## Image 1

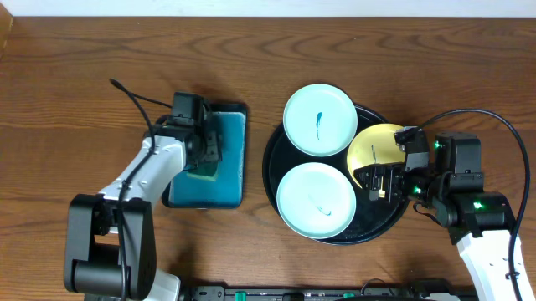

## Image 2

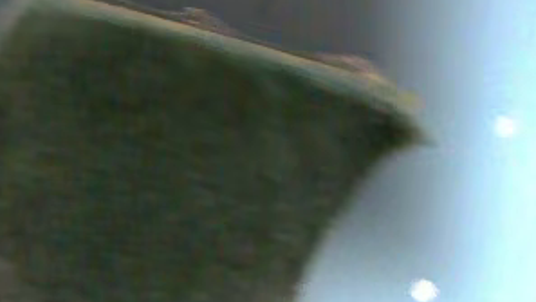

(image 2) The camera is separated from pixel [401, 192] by 0.128 m.
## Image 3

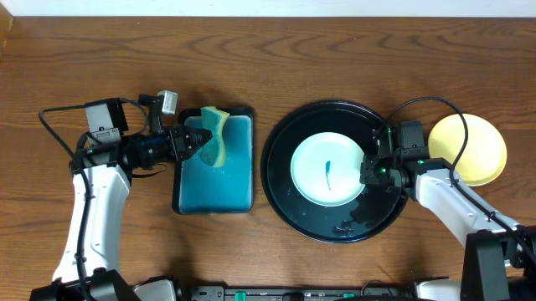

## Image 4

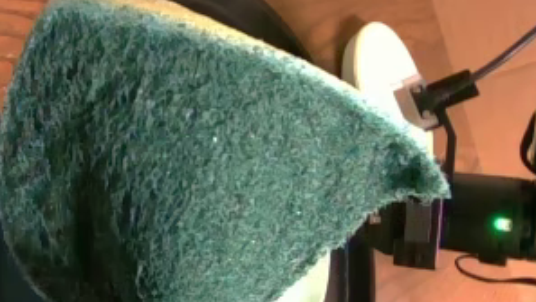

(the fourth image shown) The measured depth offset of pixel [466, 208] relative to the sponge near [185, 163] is 0.333 m.
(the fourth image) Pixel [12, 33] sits 0.297 m from the camera.
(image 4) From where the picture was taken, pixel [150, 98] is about 0.081 m away.
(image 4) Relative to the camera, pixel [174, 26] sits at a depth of 0.081 m.
